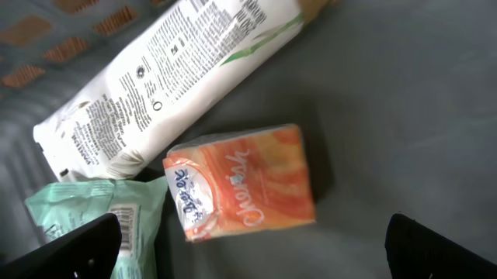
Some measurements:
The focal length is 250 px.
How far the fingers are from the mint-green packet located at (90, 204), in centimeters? 11.2 cm.
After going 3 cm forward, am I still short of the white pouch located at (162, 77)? Yes.
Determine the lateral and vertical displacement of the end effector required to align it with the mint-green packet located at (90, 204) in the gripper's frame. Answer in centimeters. Left: 9.6 cm, then down: 3.0 cm.
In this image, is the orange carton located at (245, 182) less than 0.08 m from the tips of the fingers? Yes.
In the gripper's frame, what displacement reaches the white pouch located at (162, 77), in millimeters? Left: 45 mm, then up: 43 mm, then forward: 63 mm.
